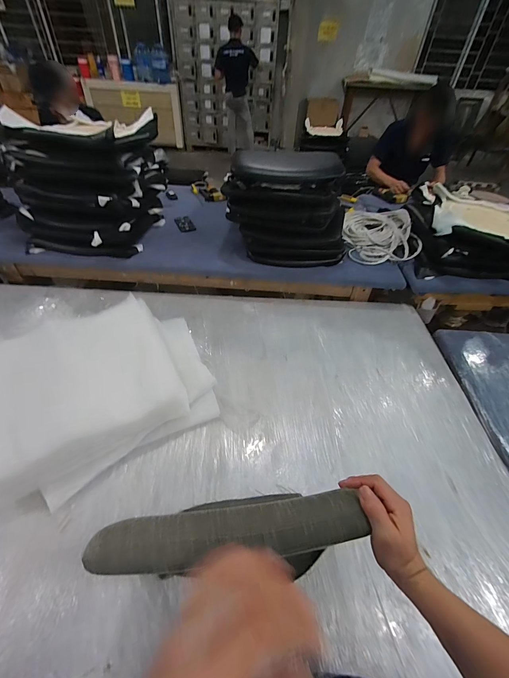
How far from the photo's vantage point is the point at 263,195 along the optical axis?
3.698ft

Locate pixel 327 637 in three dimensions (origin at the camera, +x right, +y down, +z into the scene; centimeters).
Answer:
(14.9, 60.8, 60.4)

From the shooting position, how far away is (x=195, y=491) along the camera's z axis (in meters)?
0.784

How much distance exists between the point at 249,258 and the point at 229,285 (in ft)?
0.517

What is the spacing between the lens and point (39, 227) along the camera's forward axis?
127.3 cm

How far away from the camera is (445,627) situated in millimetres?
354

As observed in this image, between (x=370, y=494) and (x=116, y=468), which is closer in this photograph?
(x=370, y=494)

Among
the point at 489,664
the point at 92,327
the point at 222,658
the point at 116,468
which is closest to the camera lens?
the point at 222,658

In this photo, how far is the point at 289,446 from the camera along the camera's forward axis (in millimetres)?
883

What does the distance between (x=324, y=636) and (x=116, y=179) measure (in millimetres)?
1523

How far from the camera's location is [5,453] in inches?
27.64

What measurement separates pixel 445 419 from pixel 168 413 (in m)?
0.865

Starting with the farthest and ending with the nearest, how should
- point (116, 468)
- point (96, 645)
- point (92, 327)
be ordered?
point (92, 327)
point (116, 468)
point (96, 645)

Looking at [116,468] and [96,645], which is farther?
[116,468]

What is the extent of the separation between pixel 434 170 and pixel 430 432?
192.1 centimetres

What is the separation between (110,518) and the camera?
2.399 feet

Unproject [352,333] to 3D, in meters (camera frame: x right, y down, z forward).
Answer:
(0.404, -0.024, 1.228)

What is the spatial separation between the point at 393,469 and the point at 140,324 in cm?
94.0

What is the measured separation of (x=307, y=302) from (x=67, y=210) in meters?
1.090

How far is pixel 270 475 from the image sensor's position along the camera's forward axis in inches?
32.41

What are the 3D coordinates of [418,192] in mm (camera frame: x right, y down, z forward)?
(1064, -950, 1918)

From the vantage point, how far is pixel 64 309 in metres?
1.241

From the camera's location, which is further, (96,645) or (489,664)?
(96,645)
